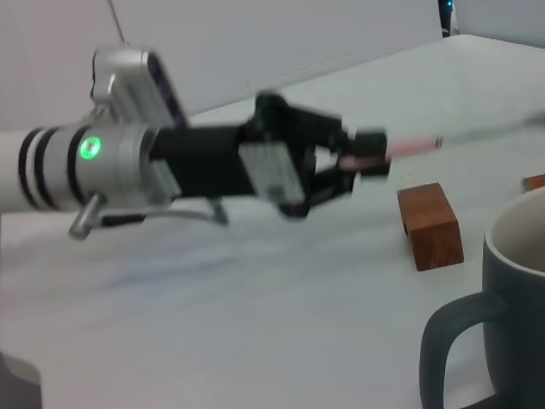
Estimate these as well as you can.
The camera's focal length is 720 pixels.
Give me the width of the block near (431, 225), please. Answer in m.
0.030 m.

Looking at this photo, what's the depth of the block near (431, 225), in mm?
423 mm.

